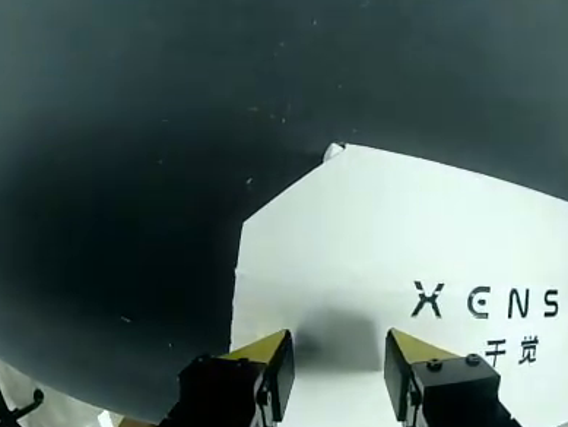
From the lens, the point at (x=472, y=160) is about 16.8 cm away.
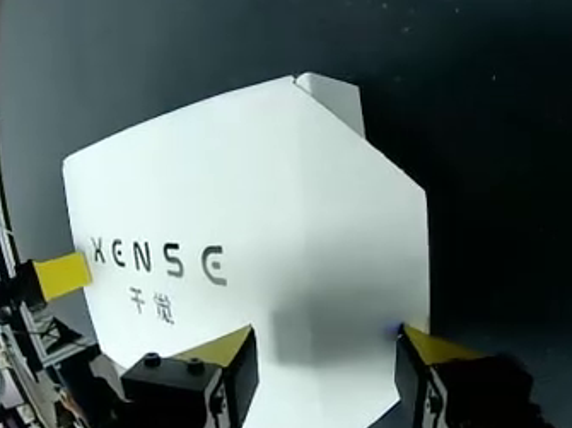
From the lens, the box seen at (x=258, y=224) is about 12.1 cm away.
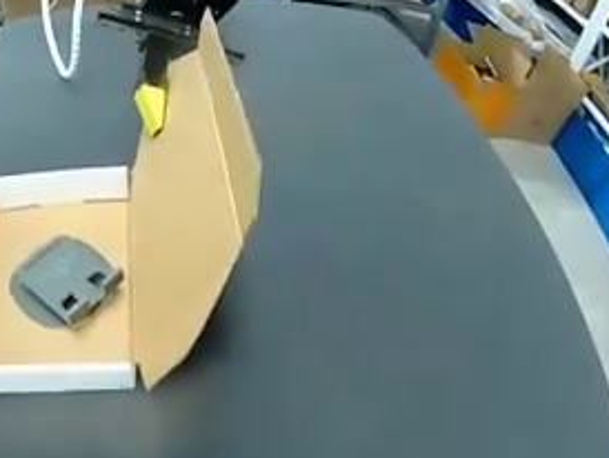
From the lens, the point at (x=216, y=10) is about 37.2 cm away.
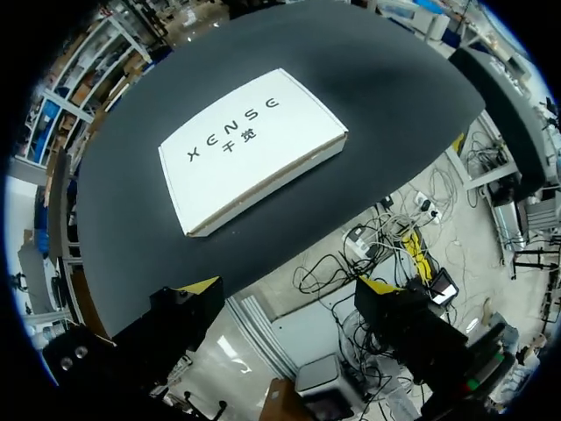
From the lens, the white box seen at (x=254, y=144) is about 17.6 cm away.
